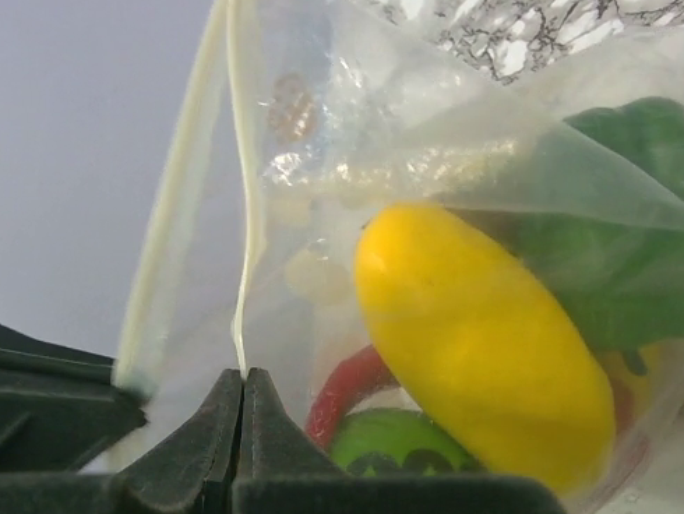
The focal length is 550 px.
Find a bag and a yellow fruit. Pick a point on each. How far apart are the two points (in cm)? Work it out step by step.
Bag: at (476, 294), depth ≈ 18.5 cm
Yellow fruit: at (469, 333), depth ≈ 18.2 cm
Offset in the image plane ≈ 1.3 cm
Depth offset = 18.5 - 18.2 = 0.3 cm
Distance = sqrt(offset in the image plane^2 + depth offset^2) = sqrt(1.3^2 + 0.3^2) = 1.3 cm
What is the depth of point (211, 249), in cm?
65.3
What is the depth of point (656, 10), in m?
0.26
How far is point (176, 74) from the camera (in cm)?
62.2
